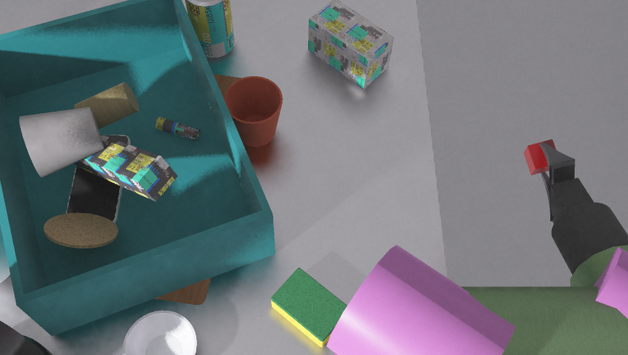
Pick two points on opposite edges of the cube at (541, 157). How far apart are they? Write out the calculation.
Actual size ≈ 3.5 cm
Endpoints: (537, 142), (545, 171)
Apparent size = √((545 - 537)² + (171 - 142)²) = 30 px
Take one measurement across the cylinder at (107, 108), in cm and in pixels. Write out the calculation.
Actual size ≈ 4.2 cm
Endpoints: (100, 92), (113, 122)
Apparent size = √((113 - 100)² + (122 - 92)²) = 33 px
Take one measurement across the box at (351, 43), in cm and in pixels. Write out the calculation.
Actual size ≈ 13.9 cm
Endpoints: (313, 16), (386, 68)
Apparent size = √((386 - 313)² + (68 - 16)²) = 90 px
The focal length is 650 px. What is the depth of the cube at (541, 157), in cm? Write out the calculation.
Depth = focal length · actual size / apparent size = 650 · 3.5 / 30 = 75.8 cm
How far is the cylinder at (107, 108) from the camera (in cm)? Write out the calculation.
Depth = focal length · actual size / apparent size = 650 · 4.2 / 33 = 82.7 cm
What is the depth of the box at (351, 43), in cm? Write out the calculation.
Depth = focal length · actual size / apparent size = 650 · 13.9 / 90 = 100.4 cm
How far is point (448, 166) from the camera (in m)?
1.96
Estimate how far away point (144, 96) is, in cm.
100.2
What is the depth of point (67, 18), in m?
0.92
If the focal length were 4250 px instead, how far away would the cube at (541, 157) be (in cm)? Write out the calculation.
Depth = focal length · actual size / apparent size = 4250 · 3.5 / 30 = 495.8 cm
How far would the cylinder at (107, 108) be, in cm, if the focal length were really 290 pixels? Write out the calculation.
Depth = focal length · actual size / apparent size = 290 · 4.2 / 33 = 36.9 cm
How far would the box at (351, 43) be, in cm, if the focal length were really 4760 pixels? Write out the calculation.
Depth = focal length · actual size / apparent size = 4760 · 13.9 / 90 = 735.2 cm
